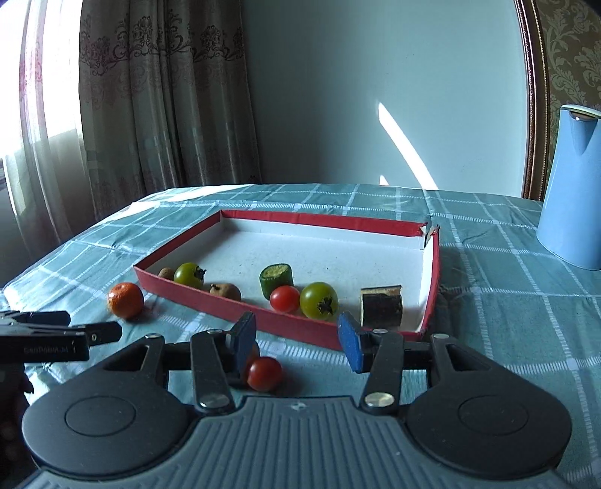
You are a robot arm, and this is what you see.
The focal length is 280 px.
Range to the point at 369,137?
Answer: 104.5 cm.
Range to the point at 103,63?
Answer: 69.2 cm.
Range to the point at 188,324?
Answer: 25.6 cm.
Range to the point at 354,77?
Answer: 95.5 cm.
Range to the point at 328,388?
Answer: 18.3 cm.
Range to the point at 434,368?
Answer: 6.9 cm.
